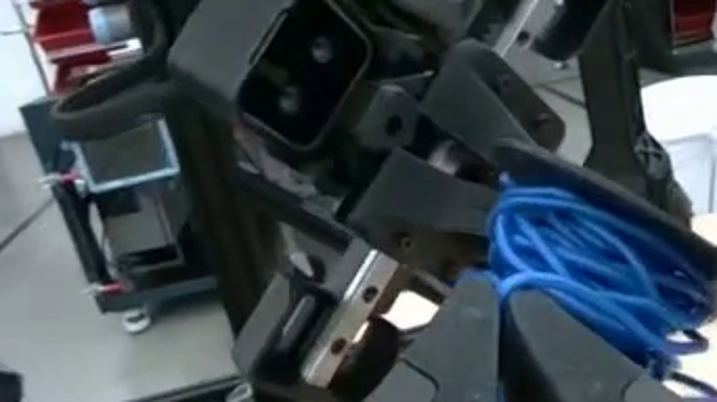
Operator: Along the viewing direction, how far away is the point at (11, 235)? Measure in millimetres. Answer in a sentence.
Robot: From the viewpoint of this photo, the point at (11, 235) is 3998 mm away.
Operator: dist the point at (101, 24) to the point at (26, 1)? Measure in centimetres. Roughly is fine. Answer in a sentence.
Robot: The estimated distance from the point at (26, 1) to the point at (101, 24) is 176 cm.
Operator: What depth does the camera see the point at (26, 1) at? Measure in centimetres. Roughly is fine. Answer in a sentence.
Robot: The point at (26, 1) is at a depth of 374 cm.
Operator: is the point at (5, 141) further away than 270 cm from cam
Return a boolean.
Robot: true
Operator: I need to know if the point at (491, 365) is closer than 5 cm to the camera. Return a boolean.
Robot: false
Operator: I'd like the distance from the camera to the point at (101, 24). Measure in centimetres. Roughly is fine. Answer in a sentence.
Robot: From the lens, the point at (101, 24) is about 230 cm away.
